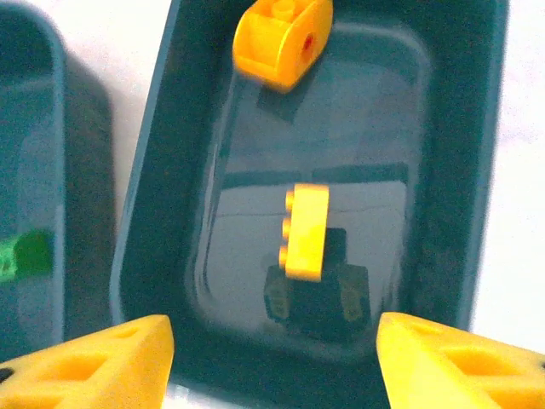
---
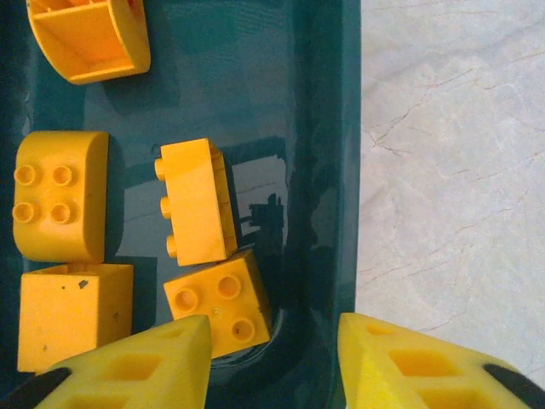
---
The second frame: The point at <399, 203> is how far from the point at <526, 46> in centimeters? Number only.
9.8
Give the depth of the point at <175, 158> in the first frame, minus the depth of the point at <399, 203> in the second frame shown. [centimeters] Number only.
4.2
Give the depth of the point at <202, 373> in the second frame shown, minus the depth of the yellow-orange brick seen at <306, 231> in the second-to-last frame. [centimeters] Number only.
-10.7
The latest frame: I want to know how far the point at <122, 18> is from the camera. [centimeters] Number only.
12.6
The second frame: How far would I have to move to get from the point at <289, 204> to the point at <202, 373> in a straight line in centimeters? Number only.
8.3
